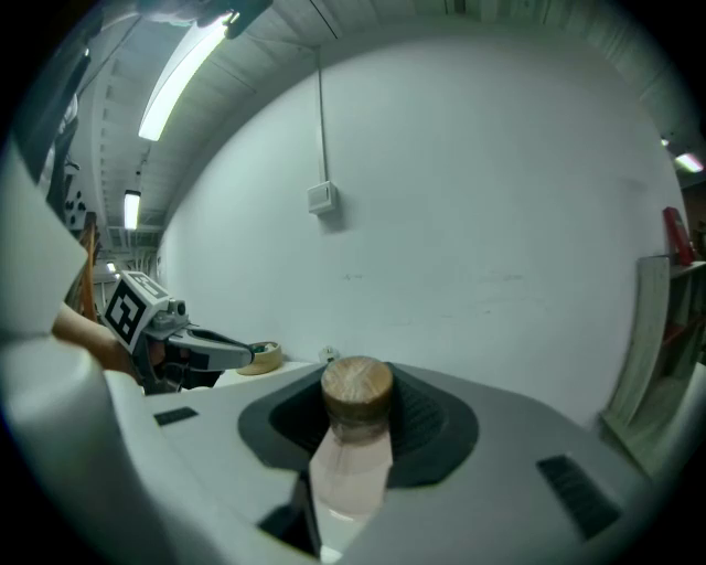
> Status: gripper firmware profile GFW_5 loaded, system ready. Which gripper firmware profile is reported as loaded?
GFW_5
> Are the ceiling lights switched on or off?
The ceiling lights are switched on.
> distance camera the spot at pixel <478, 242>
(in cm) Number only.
36.3
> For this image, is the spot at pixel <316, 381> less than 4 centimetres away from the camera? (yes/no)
no
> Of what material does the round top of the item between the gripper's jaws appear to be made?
It appears to be made of wood.
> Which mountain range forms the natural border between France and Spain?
The Pyrenees
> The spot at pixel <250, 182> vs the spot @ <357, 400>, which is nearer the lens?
spot @ <357, 400>
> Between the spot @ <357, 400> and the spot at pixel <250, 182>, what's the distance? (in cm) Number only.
96.6
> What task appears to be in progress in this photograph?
A gripper appears to be grasping and handling a small object with a round top.
